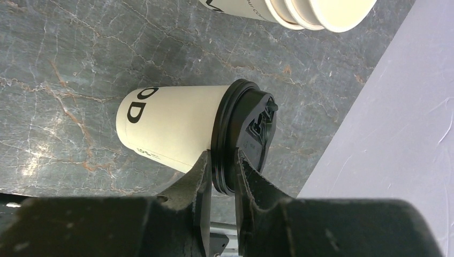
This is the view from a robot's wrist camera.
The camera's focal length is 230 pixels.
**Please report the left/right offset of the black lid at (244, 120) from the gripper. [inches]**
right 0.5 inches

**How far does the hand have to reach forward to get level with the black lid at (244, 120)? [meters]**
0.017 meters

